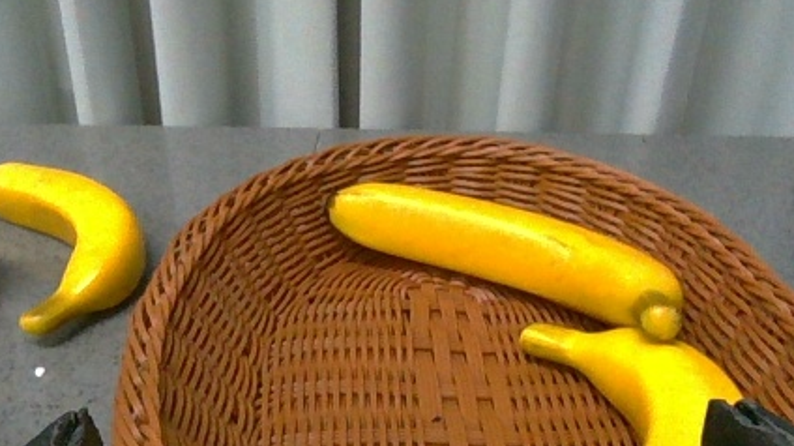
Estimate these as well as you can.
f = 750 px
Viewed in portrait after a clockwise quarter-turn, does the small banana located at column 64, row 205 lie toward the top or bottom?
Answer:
Top.
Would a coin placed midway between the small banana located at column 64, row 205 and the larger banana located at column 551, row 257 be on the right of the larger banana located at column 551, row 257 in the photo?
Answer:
No.
